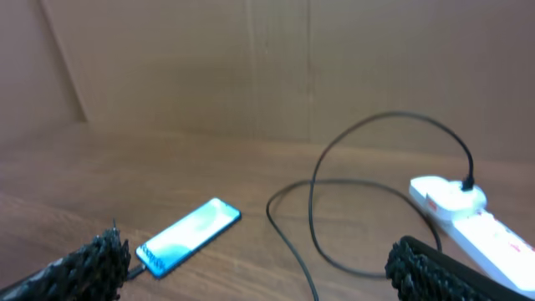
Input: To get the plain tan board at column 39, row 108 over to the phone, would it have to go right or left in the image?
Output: right
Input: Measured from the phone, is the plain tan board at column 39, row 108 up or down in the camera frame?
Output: up
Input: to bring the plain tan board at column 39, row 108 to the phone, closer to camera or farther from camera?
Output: closer
